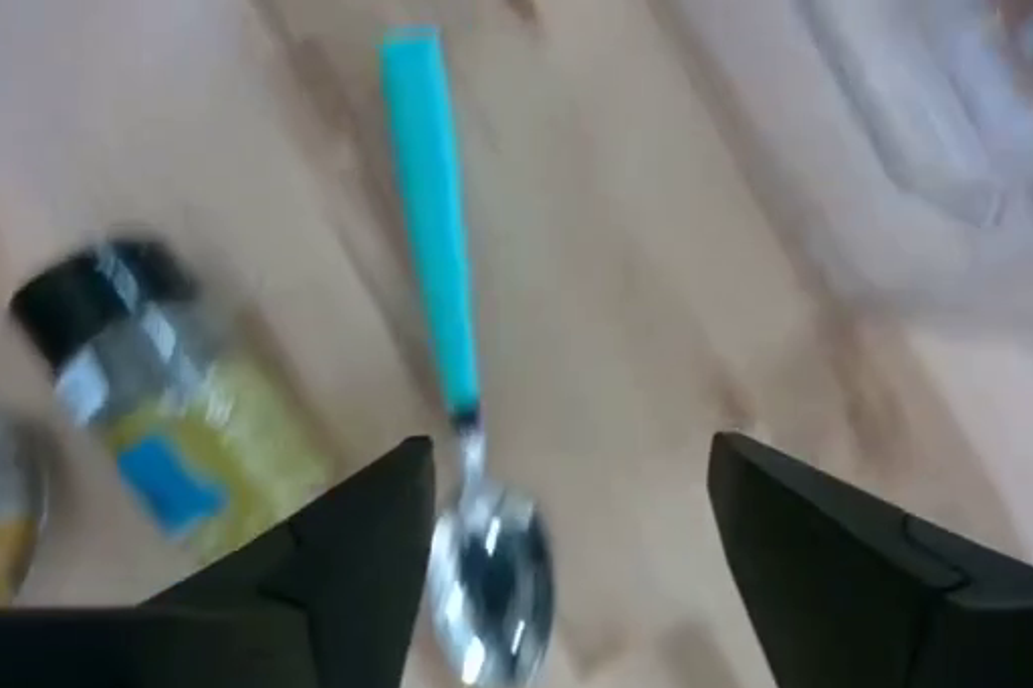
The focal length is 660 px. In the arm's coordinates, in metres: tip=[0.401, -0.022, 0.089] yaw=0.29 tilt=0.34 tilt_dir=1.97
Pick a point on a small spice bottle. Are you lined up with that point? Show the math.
Small spice bottle: at (166, 412)
Where the gripper would land: (571, 414)
Gap right in the image: about -0.100 m
Gap up in the image: about 0.005 m
Image right, in the arm's axes = (cos(yaw), sin(yaw)) = (cos(0.29), sin(0.29)) = (0.958, 0.286)
Image up, in the arm's axes = (-sin(yaw), cos(yaw)) = (-0.286, 0.958)
Move = gap right * image right + gap up * image up = -0.100 * (0.958, 0.286) + 0.005 * (-0.286, 0.958) = (-0.097, -0.024) m
Goal = tip + move = (0.401, -0.022) + (-0.097, -0.024) = (0.304, -0.046) m
Length of the move = sqrt((-0.097)^2 + (-0.024)^2) = 0.100 m
Lined up (within 0.02 m)? 0.100 >= 0.02, so no
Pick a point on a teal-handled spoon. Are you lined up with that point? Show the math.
Teal-handled spoon: at (454, 404)
Where the gripper would land: (571, 414)
Gap right in the image: about -0.034 m
Gap up in the image: about 0.004 m
Image right, in the arm's axes = (cos(yaw), sin(yaw)) = (cos(0.29), sin(0.29)) = (0.958, 0.286)
Image up, in the arm's axes = (-sin(yaw), cos(yaw)) = (-0.286, 0.958)
Move = gap right * image right + gap up * image up = -0.034 * (0.958, 0.286) + 0.004 * (-0.286, 0.958) = (-0.034, -0.006) m
Goal = tip + move = (0.401, -0.022) + (-0.034, -0.006) = (0.367, -0.028) m
Length of the move = sqrt((-0.034)^2 + (-0.006)^2) = 0.035 m
Lined up (within 0.02 m)? 0.035 >= 0.02, so no
